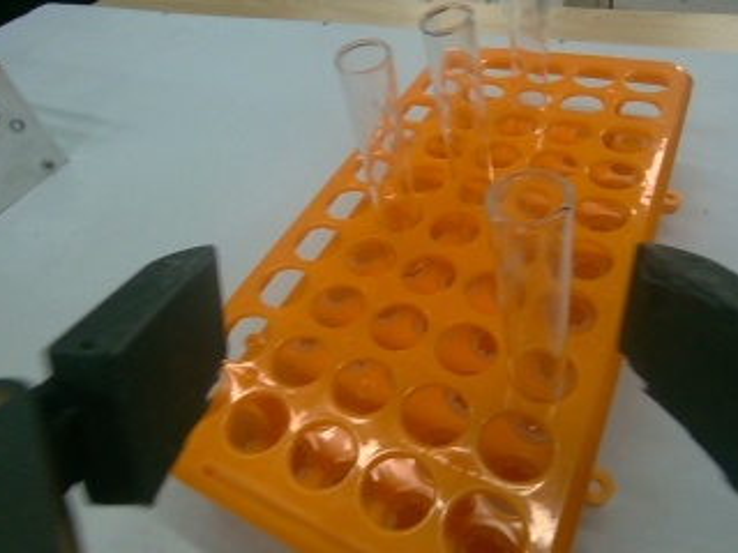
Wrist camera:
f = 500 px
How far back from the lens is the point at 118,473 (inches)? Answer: about 2.7 inches
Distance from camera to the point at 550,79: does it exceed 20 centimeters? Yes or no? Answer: yes
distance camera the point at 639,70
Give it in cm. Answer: about 22.3 centimeters
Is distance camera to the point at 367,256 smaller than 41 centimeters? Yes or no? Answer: yes
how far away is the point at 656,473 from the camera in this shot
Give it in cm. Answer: about 16.0 centimeters
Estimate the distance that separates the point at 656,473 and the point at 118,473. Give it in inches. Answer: about 6.4 inches
